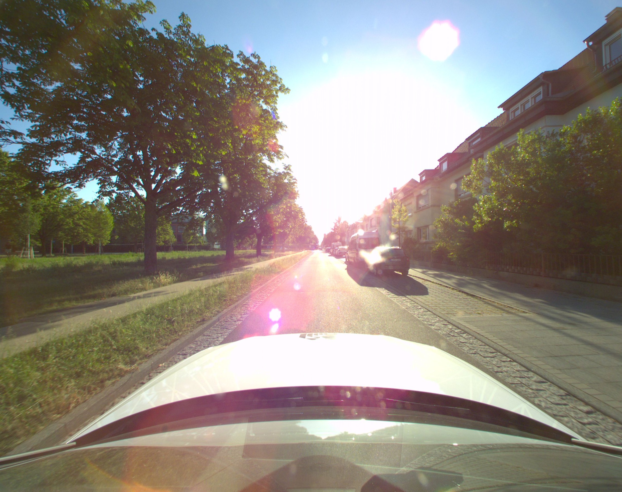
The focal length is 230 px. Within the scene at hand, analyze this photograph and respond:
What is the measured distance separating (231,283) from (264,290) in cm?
131

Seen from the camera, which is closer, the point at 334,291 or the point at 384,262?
the point at 334,291

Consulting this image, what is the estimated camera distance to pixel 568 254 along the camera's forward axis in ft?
24.4

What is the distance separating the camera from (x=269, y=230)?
2928 cm

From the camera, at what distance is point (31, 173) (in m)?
7.99

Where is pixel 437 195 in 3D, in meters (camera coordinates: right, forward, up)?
(10.27, 19.53, 4.06)

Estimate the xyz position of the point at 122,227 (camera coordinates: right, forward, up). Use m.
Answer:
(-34.61, 41.82, 3.11)

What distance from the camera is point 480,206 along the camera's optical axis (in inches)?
339

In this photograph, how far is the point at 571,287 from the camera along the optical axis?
662 centimetres

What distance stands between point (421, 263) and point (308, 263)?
391 inches

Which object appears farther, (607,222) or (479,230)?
(479,230)

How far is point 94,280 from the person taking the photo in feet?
28.1

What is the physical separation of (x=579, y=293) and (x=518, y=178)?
12.4 ft

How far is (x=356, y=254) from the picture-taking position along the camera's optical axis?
16.8 m

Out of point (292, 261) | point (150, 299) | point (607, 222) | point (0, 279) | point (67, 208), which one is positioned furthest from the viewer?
point (67, 208)

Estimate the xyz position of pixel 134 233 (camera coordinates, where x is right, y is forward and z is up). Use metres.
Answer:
(-31.46, 40.36, 1.83)

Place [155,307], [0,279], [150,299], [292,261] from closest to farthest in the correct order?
[155,307]
[150,299]
[0,279]
[292,261]

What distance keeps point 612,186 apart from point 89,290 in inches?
563

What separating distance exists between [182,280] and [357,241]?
11.2 metres

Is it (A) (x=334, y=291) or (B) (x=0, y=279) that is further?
(B) (x=0, y=279)

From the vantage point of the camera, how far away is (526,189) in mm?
7287

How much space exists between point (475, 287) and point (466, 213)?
18.0ft

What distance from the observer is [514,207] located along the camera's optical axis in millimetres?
7209
